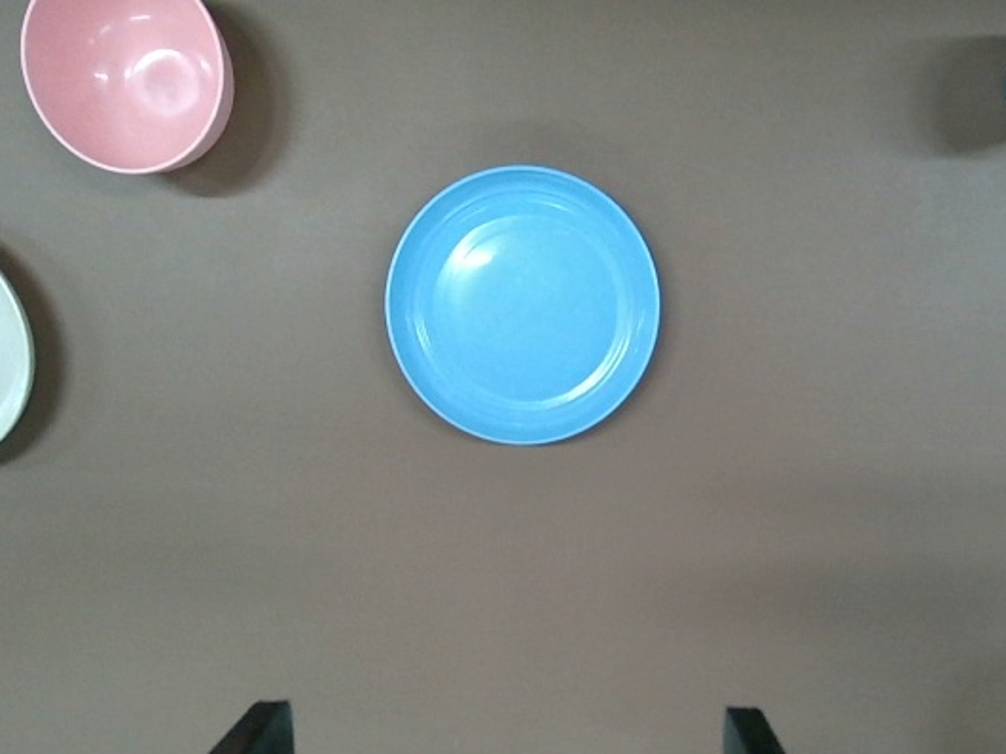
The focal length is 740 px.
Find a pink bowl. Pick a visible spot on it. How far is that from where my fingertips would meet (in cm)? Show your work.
Where the fingertips would meet: pixel (515, 724), depth ≈ 16.4 cm
Pink bowl: pixel (127, 76), depth ≈ 52.0 cm
Forward = object depth − fingertip depth = 52.0 − 16.4 = 35.6 cm
Right of the fingertips ≈ -30.2 cm
Down from the fingertips ≈ -33.3 cm
Total distance = √(forward² + right² + down²) = √(35.6² + (-30.2)² + (-33.3)²) = 57.3 cm
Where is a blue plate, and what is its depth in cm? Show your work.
Pixel: (523, 288)
Opposite edges: (522, 167), (522, 444)
Apparent span = 444 − 167 = 277 px
Real span ≈ 20.0 cm
Depth = focal length × real span ÷ apparent span = 740 × 20.0 ÷ 277 = 53.4 cm
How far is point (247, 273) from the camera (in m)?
0.56
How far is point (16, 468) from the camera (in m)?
0.59
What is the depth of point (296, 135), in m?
0.54
